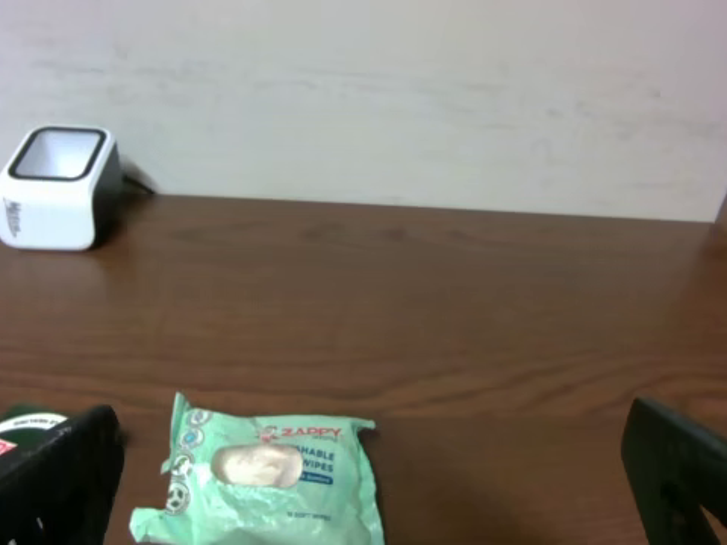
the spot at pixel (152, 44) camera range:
20 inches
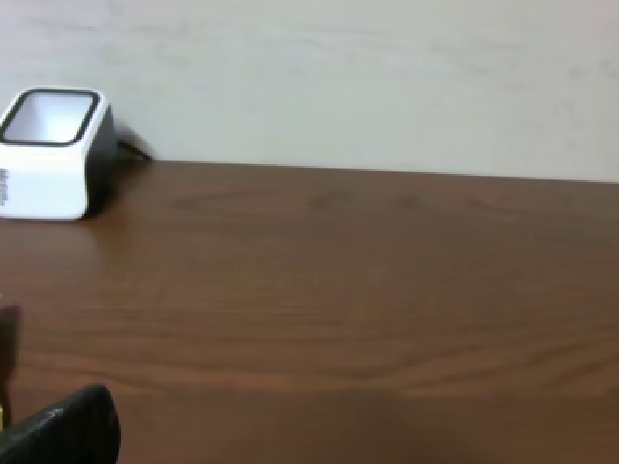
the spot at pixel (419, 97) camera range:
22 inches
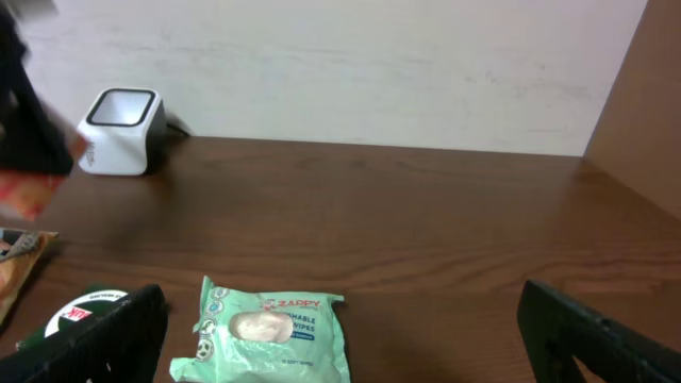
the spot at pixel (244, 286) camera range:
12 inches
